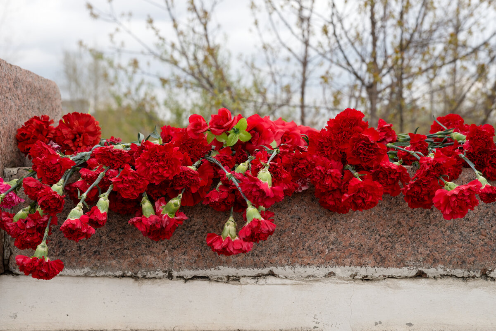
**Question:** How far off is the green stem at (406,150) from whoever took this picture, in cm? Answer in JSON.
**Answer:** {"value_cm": 72.5}

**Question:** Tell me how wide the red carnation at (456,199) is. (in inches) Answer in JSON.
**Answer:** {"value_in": 2.5}

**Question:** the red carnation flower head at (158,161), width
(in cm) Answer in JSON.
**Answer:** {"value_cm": 6.5}

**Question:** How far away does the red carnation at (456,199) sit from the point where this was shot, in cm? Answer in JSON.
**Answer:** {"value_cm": 65.0}

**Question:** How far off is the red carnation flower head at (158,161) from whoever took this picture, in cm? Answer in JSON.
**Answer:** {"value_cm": 66.2}

